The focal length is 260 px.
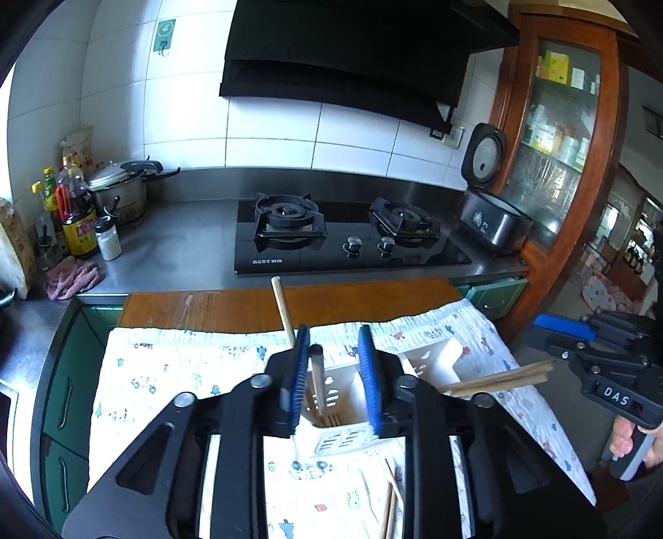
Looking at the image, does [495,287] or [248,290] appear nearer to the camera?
[248,290]

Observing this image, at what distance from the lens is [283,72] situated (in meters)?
0.64

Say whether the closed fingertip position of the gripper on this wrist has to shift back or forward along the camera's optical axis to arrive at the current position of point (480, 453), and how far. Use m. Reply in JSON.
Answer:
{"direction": "back", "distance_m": 0.079}

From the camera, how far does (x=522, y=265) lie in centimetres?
90.4

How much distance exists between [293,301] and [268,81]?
0.69m

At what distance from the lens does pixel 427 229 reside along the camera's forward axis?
879mm

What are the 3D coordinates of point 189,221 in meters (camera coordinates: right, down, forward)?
(-0.456, -0.146, 0.707)

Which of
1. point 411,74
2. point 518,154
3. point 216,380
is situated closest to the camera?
point 216,380

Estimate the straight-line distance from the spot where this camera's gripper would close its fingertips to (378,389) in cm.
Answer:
5.1

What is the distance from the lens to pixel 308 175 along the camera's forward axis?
3.036 ft

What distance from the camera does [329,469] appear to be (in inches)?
9.83

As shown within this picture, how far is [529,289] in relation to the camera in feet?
2.95

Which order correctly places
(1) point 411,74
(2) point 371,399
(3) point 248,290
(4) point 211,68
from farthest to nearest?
(1) point 411,74 > (4) point 211,68 > (3) point 248,290 > (2) point 371,399

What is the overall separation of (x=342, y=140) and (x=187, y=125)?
1.941 ft

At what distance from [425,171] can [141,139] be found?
1208 mm

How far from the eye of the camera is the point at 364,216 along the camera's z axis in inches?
36.91

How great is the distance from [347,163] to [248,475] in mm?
1038

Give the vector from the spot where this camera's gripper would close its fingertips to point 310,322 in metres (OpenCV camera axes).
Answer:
(-0.044, 0.066, 0.334)

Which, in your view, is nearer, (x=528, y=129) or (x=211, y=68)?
(x=211, y=68)

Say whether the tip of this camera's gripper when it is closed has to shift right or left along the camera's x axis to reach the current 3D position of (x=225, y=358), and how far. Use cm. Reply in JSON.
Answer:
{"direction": "left", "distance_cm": 17.2}

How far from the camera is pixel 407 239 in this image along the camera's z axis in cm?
84.9

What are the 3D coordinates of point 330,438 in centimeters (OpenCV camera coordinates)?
(-0.3, 15.9, 20.2)

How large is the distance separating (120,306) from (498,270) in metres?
1.17

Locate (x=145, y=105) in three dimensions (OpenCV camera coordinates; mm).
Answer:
(-667, -574, 571)

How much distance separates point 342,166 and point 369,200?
0.18 m

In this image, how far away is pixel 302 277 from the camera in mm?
589

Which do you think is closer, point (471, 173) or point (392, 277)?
point (392, 277)
